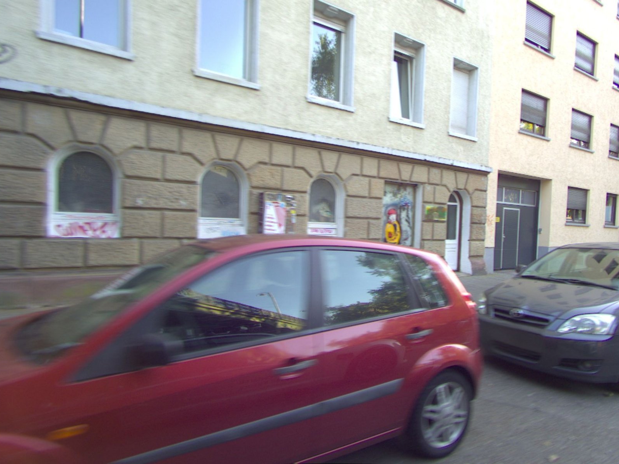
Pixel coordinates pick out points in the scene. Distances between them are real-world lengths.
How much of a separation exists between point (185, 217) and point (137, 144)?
134 centimetres

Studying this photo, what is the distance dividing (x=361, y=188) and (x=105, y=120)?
509 cm

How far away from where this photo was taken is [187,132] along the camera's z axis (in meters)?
6.77

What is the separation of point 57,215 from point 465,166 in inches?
370

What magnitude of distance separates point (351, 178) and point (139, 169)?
429 centimetres

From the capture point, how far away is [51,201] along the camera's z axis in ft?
19.9

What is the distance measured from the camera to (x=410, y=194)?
991 centimetres

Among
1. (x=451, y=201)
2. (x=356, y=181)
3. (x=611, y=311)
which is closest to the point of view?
(x=611, y=311)

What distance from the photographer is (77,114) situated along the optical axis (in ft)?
19.7

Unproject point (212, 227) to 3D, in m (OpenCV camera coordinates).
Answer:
(-1.78, -0.07, 7.16)

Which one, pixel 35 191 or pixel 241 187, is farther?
pixel 241 187

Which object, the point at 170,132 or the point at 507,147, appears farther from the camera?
the point at 507,147

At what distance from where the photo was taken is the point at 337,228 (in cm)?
860

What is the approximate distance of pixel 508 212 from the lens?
12.6 meters

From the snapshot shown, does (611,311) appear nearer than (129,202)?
Yes

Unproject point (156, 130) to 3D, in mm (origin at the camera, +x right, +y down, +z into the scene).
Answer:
(-2515, -1604, 6442)

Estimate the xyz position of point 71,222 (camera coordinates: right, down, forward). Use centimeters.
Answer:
(-366, -15, 611)

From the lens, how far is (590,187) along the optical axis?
1450 centimetres

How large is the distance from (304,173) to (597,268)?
532 cm

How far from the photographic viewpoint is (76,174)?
6.23 meters

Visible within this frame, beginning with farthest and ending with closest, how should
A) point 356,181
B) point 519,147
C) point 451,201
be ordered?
point 519,147 → point 451,201 → point 356,181

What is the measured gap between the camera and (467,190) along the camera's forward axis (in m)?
10.7

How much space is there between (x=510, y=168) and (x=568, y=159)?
3735mm
